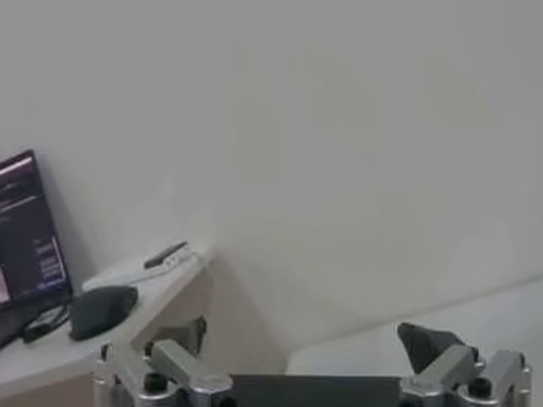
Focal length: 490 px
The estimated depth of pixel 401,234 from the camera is 0.718 metres.
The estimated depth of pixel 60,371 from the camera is 0.475 metres.
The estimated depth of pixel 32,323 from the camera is 0.674 metres.
